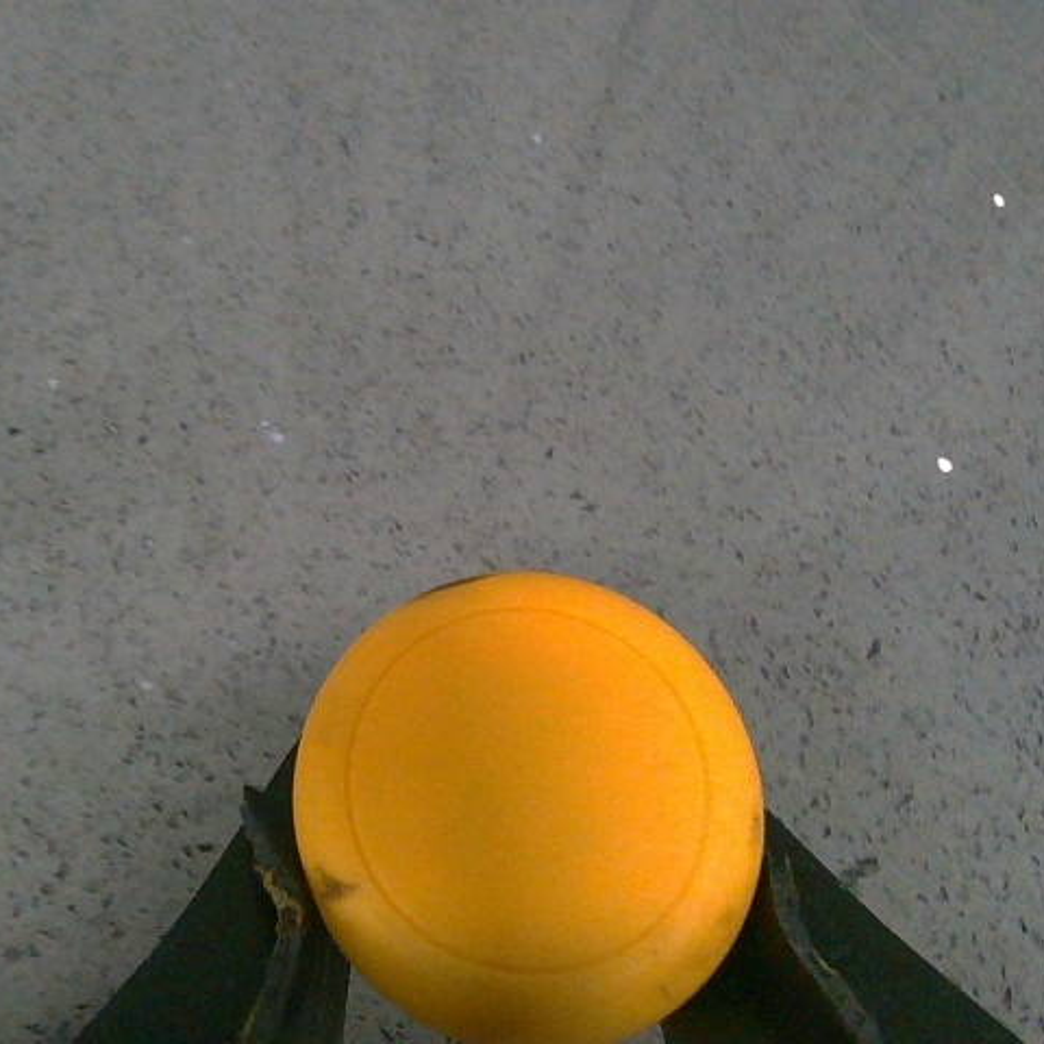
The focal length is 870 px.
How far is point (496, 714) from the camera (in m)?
0.07
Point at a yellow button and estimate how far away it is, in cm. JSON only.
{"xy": [529, 792], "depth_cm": 6.7}
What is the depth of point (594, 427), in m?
0.23
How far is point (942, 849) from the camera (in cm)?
17.8
